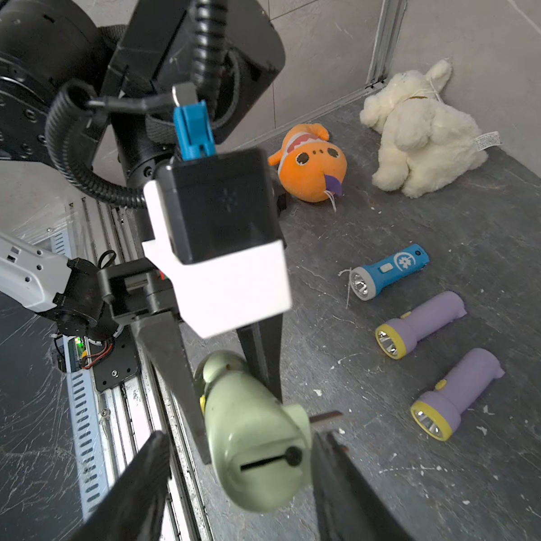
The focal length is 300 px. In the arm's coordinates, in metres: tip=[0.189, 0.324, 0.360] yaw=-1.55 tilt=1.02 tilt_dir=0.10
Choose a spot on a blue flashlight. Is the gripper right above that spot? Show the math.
Blue flashlight: pixel (372, 277)
Spot straight below the gripper: (252, 448)
Offset right in the image ≈ 0.149 m
Offset up in the image ≈ 0.221 m
Image right, in the arm's axes = (cos(yaw), sin(yaw)) = (cos(-1.55), sin(-1.55)) = (0.021, -1.000)
Image up, in the arm's axes = (-sin(yaw), cos(yaw)) = (1.000, 0.021)
Move = offset right × image right + offset up × image up = 0.149 × (0.021, -1.000) + 0.221 × (1.000, 0.021) = (0.224, -0.144) m
New position = tip + move = (0.189, 0.324) + (0.224, -0.144) = (0.413, 0.180) m
Length of the move = √(0.224² + (-0.144)²) = 0.266 m
Lined up (within 0.02 m)? 0.266 ≥ 0.02, so no
